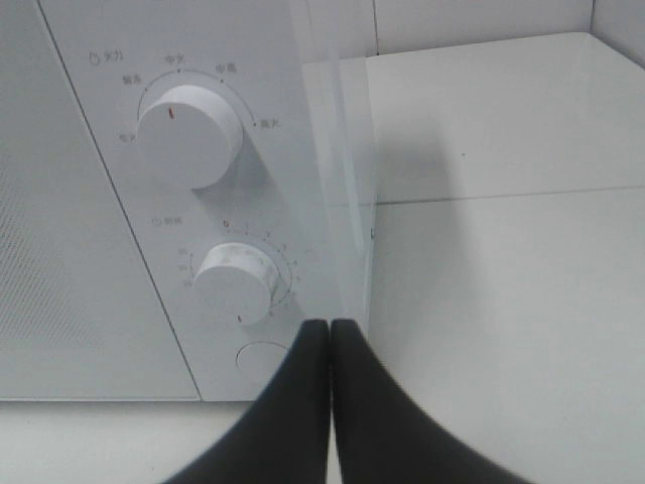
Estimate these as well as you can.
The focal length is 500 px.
<question>Checking: how far is point (x=311, y=29) from my camera right now?</question>
<answer>20.7 cm</answer>
<question>Can you tell how far point (x=409, y=39) is from the camera?</question>
<answer>88.1 cm</answer>
<question>Where along the depth axis is point (x=453, y=121), counting from the camera?</question>
<answer>64.6 cm</answer>
<question>Do you think point (x=146, y=336) or point (x=300, y=131) is closer to the camera?</question>
<answer>Point (x=300, y=131)</answer>
<question>Find the depth of point (x=2, y=53).</question>
<answer>19.2 cm</answer>
<question>Along the viewing direction, how far away is point (x=138, y=178)?</question>
<answer>21.1 cm</answer>
<question>distance point (x=2, y=53) and point (x=146, y=336)</question>
<answer>14.4 cm</answer>
